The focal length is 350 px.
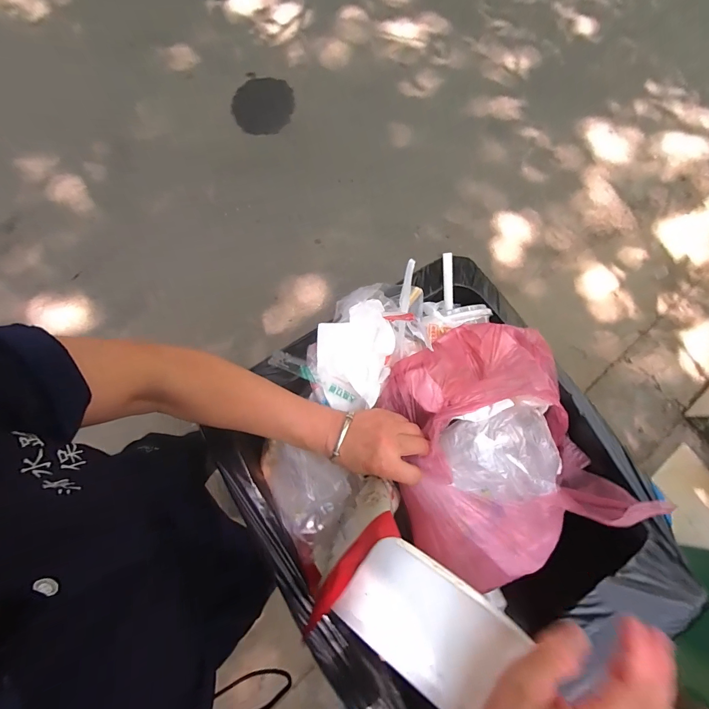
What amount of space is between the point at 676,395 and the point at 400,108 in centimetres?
159.6

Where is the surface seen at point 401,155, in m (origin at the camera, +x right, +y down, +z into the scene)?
(0.206, -0.872, 1.541)

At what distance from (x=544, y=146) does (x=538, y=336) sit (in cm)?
153.4

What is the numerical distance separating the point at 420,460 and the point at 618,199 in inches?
67.42

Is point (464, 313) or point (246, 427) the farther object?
point (464, 313)

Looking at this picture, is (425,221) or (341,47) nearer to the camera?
(425,221)

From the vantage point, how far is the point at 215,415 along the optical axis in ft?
1.17

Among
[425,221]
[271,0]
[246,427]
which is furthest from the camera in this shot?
[271,0]

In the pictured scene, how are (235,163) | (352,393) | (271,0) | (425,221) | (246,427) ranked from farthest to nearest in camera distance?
(271,0) → (235,163) → (425,221) → (352,393) → (246,427)

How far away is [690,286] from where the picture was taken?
1379mm

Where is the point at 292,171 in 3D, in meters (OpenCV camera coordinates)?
(-0.272, -0.806, 1.552)

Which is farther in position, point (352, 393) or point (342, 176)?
point (342, 176)

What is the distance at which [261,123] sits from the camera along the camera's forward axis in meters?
1.52

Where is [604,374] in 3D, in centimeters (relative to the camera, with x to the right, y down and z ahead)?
(91.9, 7.5, 129.3)

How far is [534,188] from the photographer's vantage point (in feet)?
5.01

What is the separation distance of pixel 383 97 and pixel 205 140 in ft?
2.65

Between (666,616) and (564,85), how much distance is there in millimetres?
2215

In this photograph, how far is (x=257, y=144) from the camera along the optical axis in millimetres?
1539

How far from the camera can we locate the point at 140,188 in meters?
1.45

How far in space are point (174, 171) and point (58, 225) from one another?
540 mm

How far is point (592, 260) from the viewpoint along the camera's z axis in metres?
1.43

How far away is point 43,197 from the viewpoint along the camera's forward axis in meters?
1.42

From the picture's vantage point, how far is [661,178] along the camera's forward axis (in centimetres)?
152.5
